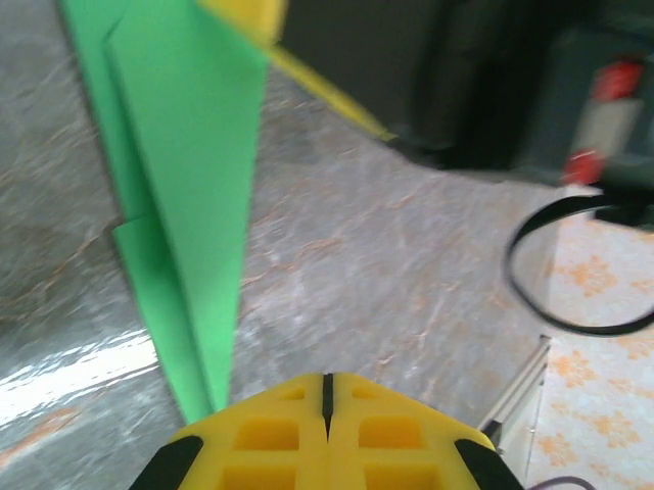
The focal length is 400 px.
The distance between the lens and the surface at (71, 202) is 97 millimetres.
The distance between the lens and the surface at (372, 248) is 197 millimetres.
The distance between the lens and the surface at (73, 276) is 100 millimetres.
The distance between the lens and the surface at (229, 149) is 126 millimetres.
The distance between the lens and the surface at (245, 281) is 142 millimetres.
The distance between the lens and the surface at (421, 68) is 86 millimetres.
